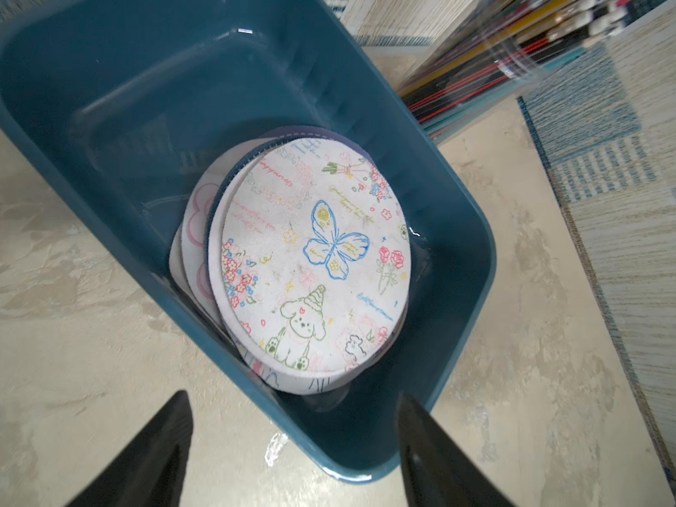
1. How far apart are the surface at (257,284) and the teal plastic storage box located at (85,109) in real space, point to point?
The Euclidean distance from the surface at (257,284) to the teal plastic storage box located at (85,109) measures 0.184m.
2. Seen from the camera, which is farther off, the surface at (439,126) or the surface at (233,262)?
Depth comparison of the surface at (439,126) and the surface at (233,262): the farther is the surface at (439,126).
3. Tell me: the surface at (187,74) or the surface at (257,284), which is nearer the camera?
Comparing how far the surface at (187,74) and the surface at (257,284) are from the camera, the nearer is the surface at (257,284).
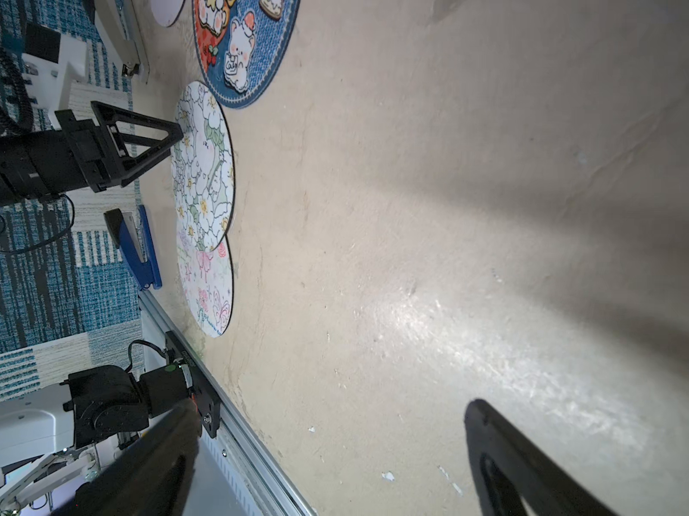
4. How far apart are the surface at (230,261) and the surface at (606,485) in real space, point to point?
The Euclidean distance from the surface at (230,261) to the surface at (606,485) measures 0.315m.
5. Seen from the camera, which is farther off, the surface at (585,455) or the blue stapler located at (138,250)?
Depth comparison of the surface at (585,455) and the blue stapler located at (138,250): the farther is the blue stapler located at (138,250).
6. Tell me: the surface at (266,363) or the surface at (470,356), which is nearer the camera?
Comparing how far the surface at (266,363) and the surface at (470,356) are from the camera, the nearer is the surface at (470,356).
